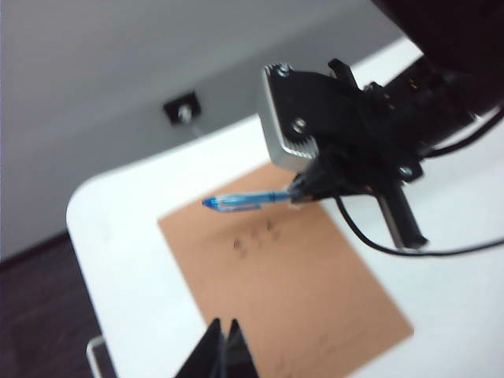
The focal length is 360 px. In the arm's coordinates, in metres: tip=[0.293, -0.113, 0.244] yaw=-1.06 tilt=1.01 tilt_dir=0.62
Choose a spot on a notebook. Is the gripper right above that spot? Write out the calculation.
Notebook: at (291, 292)
Going straight down, the gripper lands at: (295, 371)
Offset right in the picture ~ -0.001 m
Offset up in the picture ~ 0.073 m
Picture right, in the arm's axes = (cos(yaw), sin(yaw)) = (cos(-1.06), sin(-1.06)) = (0.489, -0.872)
Picture up, in the arm's axes = (-sin(yaw), cos(yaw)) = (0.872, 0.489)
Move = offset right * picture right + offset up * picture up = -0.001 * (0.489, -0.872) + 0.073 * (0.872, 0.489) = (0.063, 0.037) m
Target = tip + move = (0.293, -0.113) + (0.063, 0.037) = (0.356, -0.076) m
Distance to move = sqrt(0.063**2 + 0.037**2) = 0.073 m
Lined up (within 0.02 m)? 0.073 >= 0.02, so no
